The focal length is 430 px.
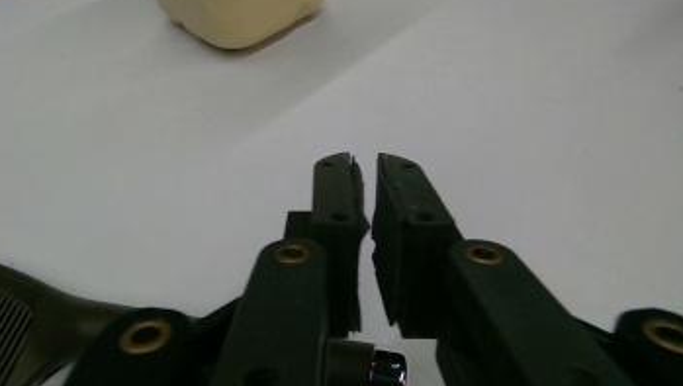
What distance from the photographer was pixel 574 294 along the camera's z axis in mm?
146

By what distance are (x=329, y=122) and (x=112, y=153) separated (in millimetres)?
100

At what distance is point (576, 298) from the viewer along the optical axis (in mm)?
145

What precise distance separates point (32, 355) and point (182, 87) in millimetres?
141

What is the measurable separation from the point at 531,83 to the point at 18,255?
0.793 ft

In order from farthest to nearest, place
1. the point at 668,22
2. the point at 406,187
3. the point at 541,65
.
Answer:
the point at 668,22
the point at 541,65
the point at 406,187

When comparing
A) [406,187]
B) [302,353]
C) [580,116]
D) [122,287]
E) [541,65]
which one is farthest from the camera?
[541,65]

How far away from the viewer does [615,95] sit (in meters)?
0.212

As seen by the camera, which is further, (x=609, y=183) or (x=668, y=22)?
(x=668, y=22)

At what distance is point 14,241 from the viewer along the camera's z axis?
16.2 centimetres

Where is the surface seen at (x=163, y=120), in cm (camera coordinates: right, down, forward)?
(-8.6, -3.5, 20.4)

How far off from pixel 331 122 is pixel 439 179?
0.058 metres

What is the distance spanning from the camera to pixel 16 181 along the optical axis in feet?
0.593

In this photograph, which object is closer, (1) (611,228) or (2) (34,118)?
(1) (611,228)

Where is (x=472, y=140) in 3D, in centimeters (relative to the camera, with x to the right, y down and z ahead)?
(5.9, -2.4, 19.3)

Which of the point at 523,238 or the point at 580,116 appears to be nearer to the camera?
the point at 523,238

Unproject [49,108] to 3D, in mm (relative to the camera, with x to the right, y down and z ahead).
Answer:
(-147, -43, 211)

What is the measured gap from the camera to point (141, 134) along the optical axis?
0.198m

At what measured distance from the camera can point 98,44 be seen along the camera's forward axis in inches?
9.68

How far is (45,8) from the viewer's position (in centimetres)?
27.4

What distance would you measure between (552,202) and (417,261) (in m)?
0.117

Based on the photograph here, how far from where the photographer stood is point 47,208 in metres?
0.171

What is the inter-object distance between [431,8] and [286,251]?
0.240 metres
